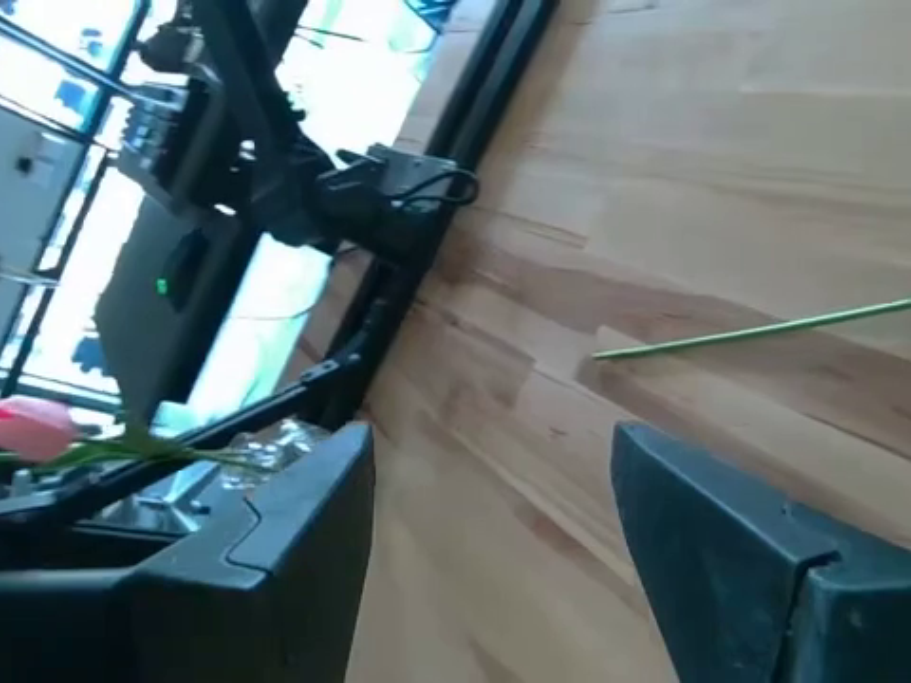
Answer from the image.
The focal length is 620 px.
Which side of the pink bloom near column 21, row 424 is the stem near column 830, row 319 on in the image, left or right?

Right.

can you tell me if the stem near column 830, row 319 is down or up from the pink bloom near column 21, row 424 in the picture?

Up.

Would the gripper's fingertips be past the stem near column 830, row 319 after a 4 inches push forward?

No.

